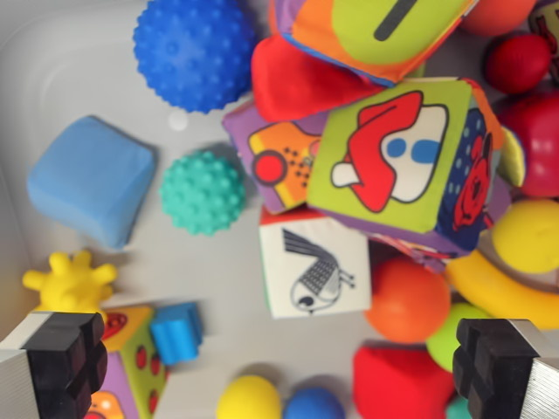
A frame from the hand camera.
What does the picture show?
It shows a close view from above of colourful toys in a pale bin, with a gripper's fingers at the sides.
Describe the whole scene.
A light-coloured bin holds a jumble of colourful toys, including soft printed cubes, spiky balls, plain blocks and smooth round objects. Most of the toys are piled toward the right, leaving some of the pale floor bare on the left. Two dark gripper fingers show at the left and right edges.
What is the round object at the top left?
It is a blue ball covered in small bumps.
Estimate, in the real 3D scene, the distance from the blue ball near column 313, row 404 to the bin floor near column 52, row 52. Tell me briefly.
~378 mm
